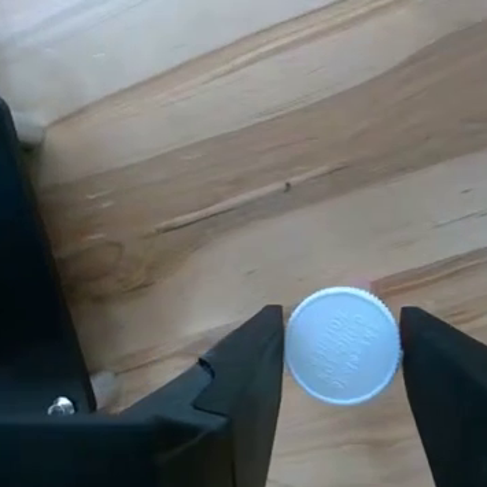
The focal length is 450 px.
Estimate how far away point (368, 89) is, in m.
0.154
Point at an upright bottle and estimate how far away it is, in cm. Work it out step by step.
Pixel: (342, 346)
Edges: (342, 287), (342, 405)
Size in pixels = 405 - 287 = 118 px
Physical size ≈ 2.7 cm
Distance from the camera = focal length · physical size / size in pixels = 450 · 2.7 / 118 = 10.3 cm
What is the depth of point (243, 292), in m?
0.162
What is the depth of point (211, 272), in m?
0.163
